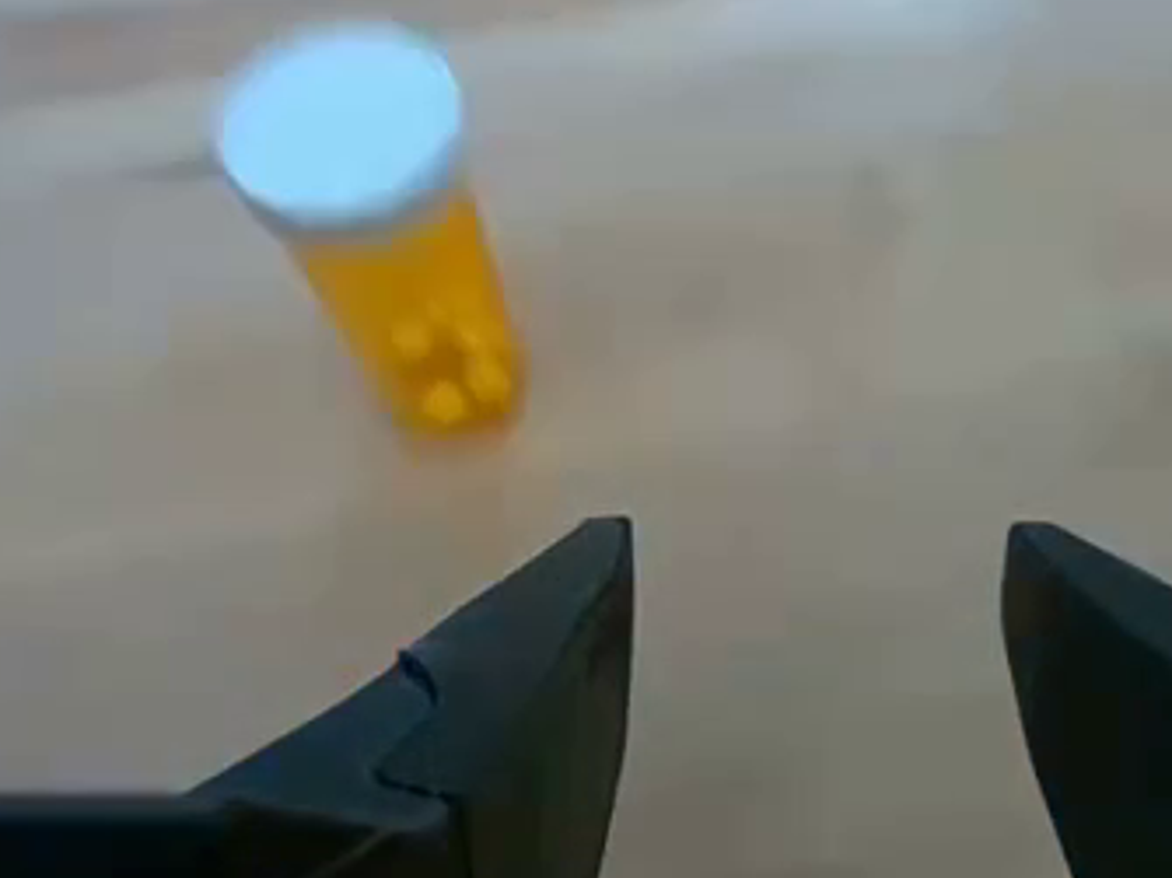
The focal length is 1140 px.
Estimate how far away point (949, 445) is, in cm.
18.2
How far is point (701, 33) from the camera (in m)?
0.220
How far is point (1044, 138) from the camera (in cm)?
21.0
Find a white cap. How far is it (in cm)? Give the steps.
Position in the image: (344, 106)
Opposite edges: (218, 129), (460, 129)
Apparent size = 460 − 218 = 242 px
Actual size ≈ 2.7 cm
Distance = focal length × actual size / apparent size = 1140 × 2.7 / 242 = 12.7 cm
